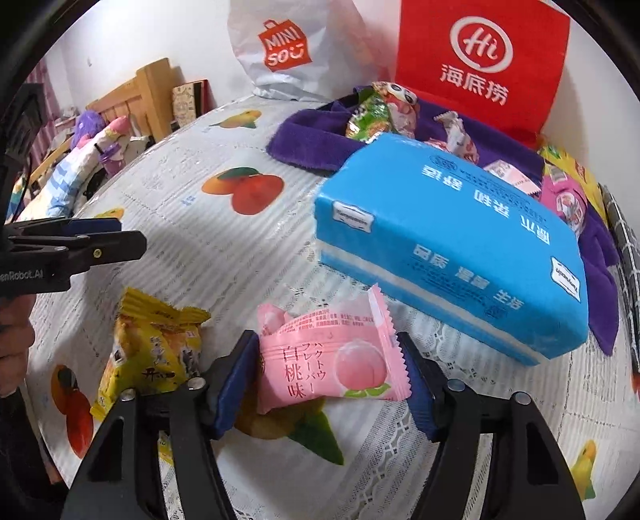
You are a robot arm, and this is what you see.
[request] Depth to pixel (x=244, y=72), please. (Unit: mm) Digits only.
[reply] 458
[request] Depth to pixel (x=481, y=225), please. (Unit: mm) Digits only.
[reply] 91
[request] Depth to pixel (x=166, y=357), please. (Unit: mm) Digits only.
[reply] 75
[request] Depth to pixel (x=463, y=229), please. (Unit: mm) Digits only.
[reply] 90
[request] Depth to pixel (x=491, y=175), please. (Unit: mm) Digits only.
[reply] 113
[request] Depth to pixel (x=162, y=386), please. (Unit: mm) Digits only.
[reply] 70
